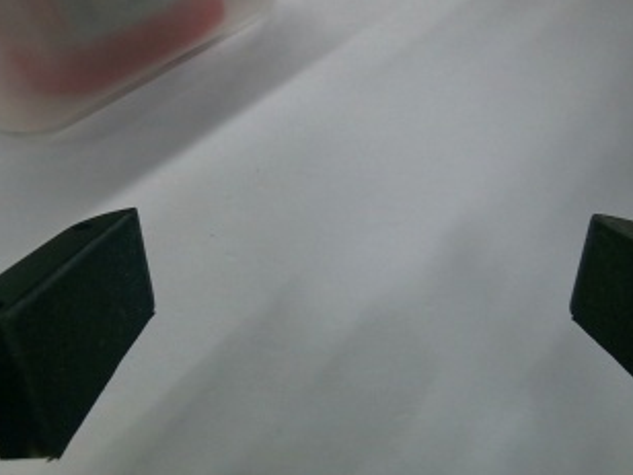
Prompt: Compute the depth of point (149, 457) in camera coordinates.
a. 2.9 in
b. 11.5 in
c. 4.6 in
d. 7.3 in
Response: c

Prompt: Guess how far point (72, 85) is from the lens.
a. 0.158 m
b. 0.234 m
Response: a

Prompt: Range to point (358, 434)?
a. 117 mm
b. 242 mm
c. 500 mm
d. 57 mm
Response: a

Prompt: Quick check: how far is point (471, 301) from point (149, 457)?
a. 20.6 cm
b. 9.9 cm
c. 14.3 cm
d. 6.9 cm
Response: b

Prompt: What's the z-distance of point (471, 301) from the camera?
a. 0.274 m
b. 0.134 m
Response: b

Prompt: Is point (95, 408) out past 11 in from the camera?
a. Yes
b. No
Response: b

